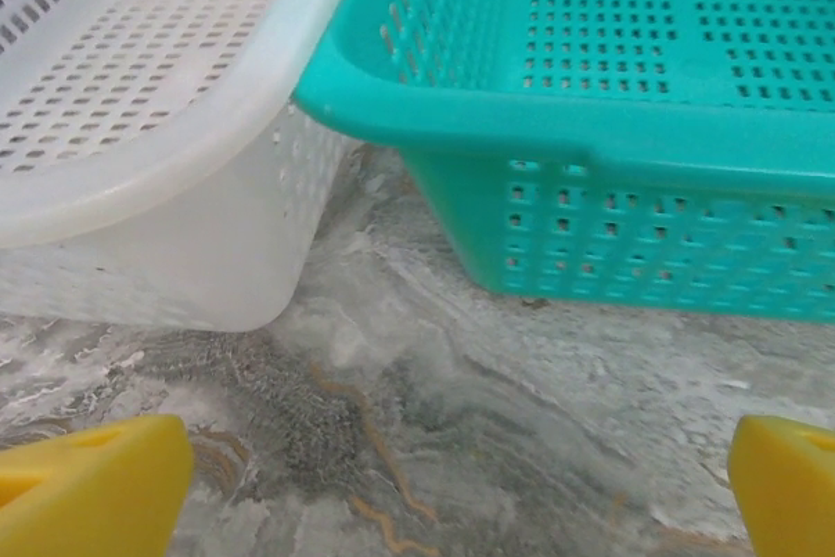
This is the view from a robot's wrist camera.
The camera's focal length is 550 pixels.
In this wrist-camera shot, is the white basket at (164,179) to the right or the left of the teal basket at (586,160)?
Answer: Left
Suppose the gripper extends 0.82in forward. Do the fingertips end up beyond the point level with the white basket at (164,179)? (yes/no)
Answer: Yes
